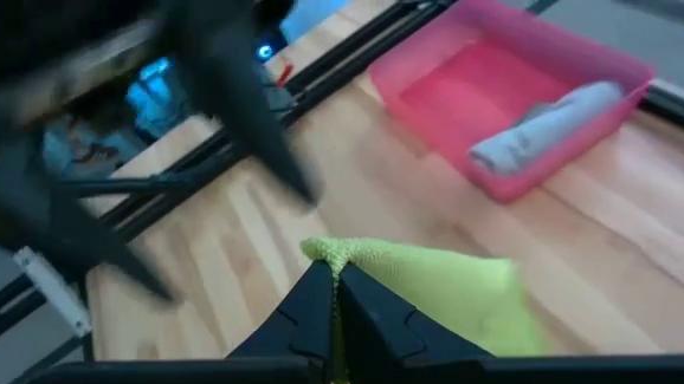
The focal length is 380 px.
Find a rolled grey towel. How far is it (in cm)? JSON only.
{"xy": [544, 124], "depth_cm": 40.6}
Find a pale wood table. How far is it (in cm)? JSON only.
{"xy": [662, 236], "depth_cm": 36.2}
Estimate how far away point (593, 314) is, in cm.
35.1
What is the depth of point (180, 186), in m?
0.59
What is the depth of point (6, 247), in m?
0.52
